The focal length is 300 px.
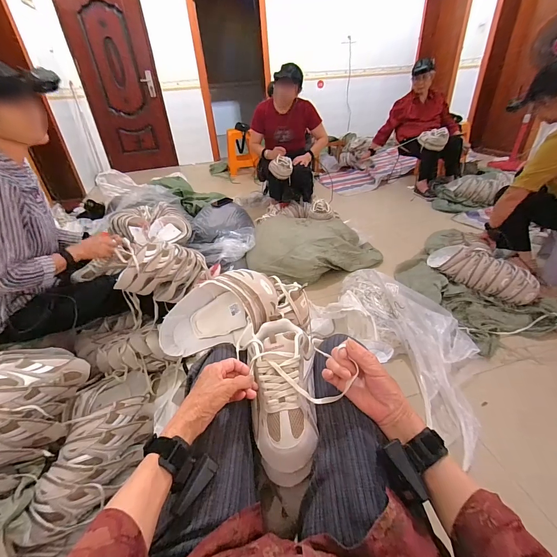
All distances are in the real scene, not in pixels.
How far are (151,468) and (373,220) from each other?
7.832 feet

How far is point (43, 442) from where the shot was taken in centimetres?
74.6

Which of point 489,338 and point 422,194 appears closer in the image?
point 489,338

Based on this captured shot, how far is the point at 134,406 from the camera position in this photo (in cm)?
88.8

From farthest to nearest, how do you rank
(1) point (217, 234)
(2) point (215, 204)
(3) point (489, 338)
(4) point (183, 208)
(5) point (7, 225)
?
(4) point (183, 208), (2) point (215, 204), (1) point (217, 234), (3) point (489, 338), (5) point (7, 225)

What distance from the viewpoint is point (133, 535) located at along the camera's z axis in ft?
0.92

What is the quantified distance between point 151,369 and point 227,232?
2.956 feet

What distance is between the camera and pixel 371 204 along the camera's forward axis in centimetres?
244.7

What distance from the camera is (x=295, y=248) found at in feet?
4.82

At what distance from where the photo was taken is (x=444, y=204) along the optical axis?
2088 millimetres

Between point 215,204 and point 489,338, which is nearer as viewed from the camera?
point 489,338

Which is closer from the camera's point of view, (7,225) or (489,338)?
(7,225)

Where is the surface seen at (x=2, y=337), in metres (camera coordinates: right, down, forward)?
(-0.788, 0.169, 0.849)

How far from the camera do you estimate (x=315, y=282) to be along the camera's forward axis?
61.08 inches

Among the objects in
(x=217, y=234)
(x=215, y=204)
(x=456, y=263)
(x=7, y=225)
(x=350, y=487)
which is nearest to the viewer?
(x=350, y=487)

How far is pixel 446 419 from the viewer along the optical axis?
88.5 cm

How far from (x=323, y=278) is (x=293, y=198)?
2.521ft

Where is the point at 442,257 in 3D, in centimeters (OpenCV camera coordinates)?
(82.7, -10.6, 150.1)

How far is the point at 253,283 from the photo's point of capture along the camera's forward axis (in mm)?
603

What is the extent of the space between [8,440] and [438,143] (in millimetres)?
2535

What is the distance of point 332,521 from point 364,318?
757 millimetres

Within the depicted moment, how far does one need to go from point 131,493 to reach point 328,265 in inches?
50.12

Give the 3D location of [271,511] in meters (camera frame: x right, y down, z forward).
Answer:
(-0.011, 0.361, 0.461)
